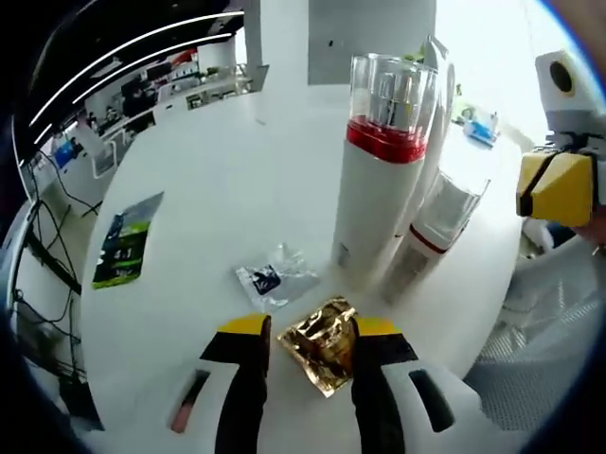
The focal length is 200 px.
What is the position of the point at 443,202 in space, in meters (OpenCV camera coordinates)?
(0.066, -0.011, 0.080)

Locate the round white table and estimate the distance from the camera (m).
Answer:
(208, 171), 0.302 m

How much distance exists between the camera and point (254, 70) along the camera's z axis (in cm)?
170.9

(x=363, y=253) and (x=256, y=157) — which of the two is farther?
(x=256, y=157)

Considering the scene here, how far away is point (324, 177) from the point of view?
0.28m

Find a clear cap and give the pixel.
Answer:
(437,230)

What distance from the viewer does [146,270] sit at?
172 mm

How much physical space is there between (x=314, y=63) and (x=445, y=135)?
3486mm

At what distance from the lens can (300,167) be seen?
0.30m

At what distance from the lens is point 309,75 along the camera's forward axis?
263.2 cm

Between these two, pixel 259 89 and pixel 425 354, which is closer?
pixel 425 354

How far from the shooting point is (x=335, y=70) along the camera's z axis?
2367 millimetres

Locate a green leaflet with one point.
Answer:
(122, 250)

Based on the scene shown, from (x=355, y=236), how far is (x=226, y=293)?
4.74 inches

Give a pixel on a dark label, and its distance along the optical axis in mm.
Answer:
(276, 281), 171 mm

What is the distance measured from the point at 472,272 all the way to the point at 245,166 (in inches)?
13.95

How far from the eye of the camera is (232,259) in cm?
18.7

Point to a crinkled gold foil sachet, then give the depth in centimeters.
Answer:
(322, 354), 12.8 centimeters

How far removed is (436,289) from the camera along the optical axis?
160 millimetres

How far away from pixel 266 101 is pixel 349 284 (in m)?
0.76

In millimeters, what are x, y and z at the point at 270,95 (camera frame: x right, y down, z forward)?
(-169, -613, 781)

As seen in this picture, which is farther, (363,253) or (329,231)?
(329,231)
